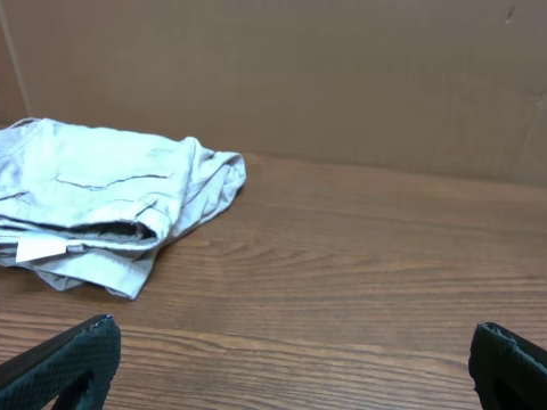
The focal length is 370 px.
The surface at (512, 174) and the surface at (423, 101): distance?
They're about 22.0 centimeters apart.
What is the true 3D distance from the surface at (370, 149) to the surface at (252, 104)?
Just about 20.8 centimeters.
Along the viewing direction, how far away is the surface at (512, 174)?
Depth: 61.8 centimeters.
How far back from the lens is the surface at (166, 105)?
59.7 centimeters or so.
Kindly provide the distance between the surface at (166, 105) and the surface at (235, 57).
About 13.5 centimeters.
